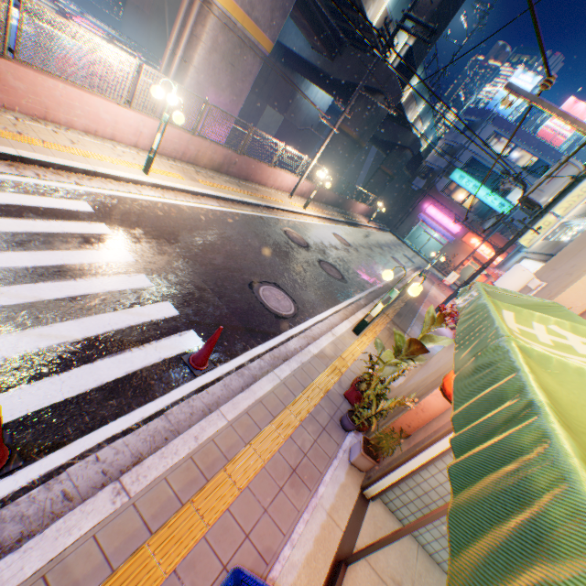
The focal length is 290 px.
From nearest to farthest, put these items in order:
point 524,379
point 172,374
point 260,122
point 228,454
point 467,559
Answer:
point 467,559
point 524,379
point 228,454
point 172,374
point 260,122

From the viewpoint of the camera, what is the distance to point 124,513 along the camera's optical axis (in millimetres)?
2656

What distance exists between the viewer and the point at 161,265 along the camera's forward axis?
598 centimetres

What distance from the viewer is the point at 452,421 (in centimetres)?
118

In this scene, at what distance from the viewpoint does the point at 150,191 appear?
8.07 metres

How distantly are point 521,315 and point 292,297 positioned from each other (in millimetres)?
6180

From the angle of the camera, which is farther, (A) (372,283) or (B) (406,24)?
(B) (406,24)

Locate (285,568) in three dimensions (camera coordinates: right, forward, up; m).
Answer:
(-0.08, 3.06, -2.87)

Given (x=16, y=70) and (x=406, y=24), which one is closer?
(x=16, y=70)

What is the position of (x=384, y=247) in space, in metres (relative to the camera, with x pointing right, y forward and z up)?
(7.72, 24.83, 3.84)

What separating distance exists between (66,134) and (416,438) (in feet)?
33.2

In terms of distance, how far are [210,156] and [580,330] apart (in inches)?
474

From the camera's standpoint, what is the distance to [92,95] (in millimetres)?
7457

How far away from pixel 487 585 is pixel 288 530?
3.57m

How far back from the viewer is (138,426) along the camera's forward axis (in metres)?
3.47

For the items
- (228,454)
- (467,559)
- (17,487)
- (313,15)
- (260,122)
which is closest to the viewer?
(467,559)

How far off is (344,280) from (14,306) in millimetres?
10113

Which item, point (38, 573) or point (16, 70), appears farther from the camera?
point (16, 70)

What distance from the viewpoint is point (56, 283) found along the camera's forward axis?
427cm

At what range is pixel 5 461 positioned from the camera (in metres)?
2.59

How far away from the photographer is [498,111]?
32.4 meters

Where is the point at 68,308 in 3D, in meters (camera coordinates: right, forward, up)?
(-3.13, 4.09, -0.21)

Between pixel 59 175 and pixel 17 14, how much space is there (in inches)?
1039
